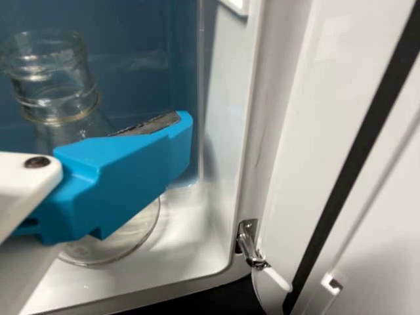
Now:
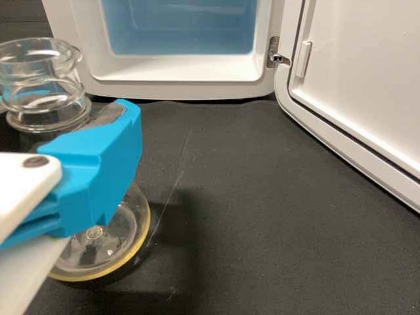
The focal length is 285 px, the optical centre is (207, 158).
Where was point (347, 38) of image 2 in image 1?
out of view
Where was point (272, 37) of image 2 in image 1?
[245, 220]
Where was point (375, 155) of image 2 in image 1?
out of view
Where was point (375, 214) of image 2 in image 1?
out of view
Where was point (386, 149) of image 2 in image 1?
out of view
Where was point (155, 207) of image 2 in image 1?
out of view
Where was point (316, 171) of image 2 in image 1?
out of view
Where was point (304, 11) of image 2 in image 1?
[325, 235]
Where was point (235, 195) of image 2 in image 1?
out of view
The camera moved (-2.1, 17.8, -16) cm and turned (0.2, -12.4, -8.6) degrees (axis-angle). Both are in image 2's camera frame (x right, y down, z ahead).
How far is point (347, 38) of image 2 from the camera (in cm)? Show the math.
Match in image 1: out of view, so can't triangulate
Estimated depth ~ 23.7 cm
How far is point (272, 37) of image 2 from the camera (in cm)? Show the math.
Match in image 1: (245, 220)
Lens distortion: small
Without the rotation = (245, 220) rotated by (-0.2, 12.4, 8.6) degrees = (300, 234)
Shift in y = 234 - 37 = 197 px
Pixels from centre = 234 - 158 = 76 px
Depth = (focal length * move down - pixels from centre * move ahead) / shift = (285 * 17.8 - 76 * (-16)) / 197 = (5073 - (-1216)) / 197 = 6289 / 197 = 31.9 cm
